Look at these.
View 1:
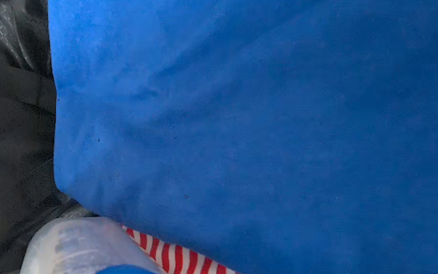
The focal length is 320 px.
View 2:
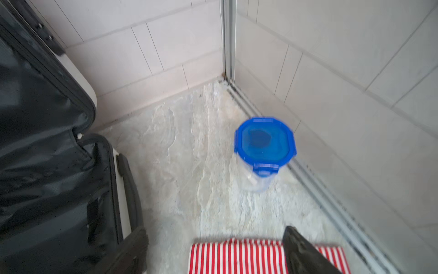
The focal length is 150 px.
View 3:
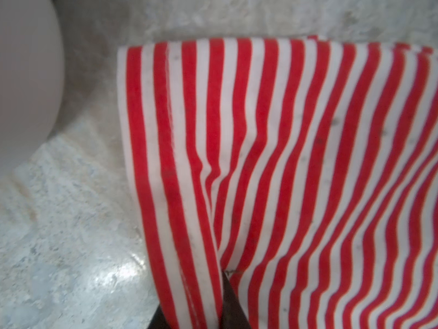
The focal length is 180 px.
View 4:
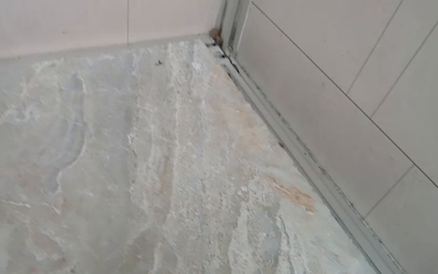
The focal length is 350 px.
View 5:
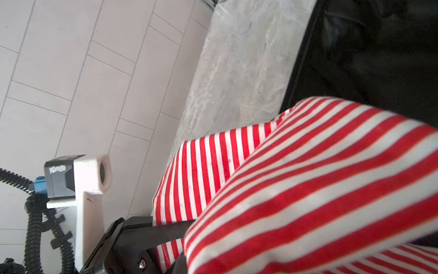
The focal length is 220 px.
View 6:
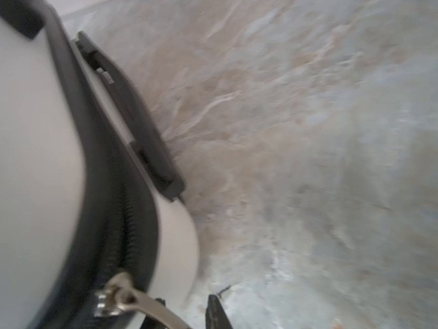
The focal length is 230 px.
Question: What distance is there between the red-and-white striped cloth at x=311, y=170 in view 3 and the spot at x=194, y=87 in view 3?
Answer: About 64 mm.

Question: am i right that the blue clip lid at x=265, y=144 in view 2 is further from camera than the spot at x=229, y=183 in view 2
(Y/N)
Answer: N.

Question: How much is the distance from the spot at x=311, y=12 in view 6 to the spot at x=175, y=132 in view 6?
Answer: They're about 154 mm apart.

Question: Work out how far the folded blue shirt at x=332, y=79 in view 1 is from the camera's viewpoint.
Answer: Looks like 121 mm.

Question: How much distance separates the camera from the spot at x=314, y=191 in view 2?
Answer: The camera is 340 mm from the spot at x=314, y=191 in view 2.

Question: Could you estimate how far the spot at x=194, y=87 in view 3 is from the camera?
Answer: Roughly 76 mm.

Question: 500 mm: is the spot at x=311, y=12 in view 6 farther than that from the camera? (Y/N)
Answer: N.

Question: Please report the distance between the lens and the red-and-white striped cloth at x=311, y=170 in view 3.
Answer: The depth is 92 mm.

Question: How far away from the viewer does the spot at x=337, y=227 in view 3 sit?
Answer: Roughly 97 mm.

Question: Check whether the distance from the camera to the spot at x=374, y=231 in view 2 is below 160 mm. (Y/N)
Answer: N.

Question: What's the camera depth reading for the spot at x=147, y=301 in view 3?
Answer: It's roughly 93 mm from the lens.

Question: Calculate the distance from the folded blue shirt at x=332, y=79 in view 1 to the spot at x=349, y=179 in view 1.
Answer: Looks like 30 mm.

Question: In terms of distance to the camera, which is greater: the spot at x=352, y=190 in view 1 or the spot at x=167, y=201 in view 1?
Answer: That's the spot at x=167, y=201 in view 1.

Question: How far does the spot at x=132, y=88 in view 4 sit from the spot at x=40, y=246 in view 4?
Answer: That's roughly 209 mm.

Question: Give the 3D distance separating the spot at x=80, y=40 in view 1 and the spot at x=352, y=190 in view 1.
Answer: 159 mm

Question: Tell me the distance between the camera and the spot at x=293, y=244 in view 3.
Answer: Approximately 95 mm.

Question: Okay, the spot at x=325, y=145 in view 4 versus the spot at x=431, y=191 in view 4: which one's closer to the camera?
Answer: The spot at x=431, y=191 in view 4 is closer.

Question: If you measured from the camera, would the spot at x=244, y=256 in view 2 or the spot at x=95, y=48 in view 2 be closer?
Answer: That's the spot at x=244, y=256 in view 2.

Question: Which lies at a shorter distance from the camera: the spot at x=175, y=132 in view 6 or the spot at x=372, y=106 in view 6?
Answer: The nearer one is the spot at x=372, y=106 in view 6.

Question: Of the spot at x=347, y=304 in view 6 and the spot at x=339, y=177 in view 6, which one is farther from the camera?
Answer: The spot at x=339, y=177 in view 6, I'd say.

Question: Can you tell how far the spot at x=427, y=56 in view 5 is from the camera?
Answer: Its depth is about 335 mm.

